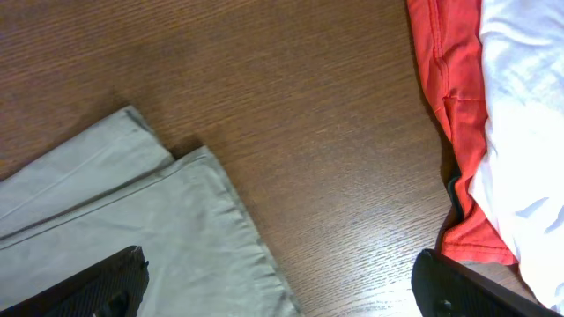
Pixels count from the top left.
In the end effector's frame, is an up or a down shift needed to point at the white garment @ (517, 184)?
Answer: down
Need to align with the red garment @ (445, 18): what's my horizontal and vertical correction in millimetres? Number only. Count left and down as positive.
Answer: [-130, -78]
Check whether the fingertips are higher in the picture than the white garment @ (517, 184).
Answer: no
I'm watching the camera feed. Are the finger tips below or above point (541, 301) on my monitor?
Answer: above
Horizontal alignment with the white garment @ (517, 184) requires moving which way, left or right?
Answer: right
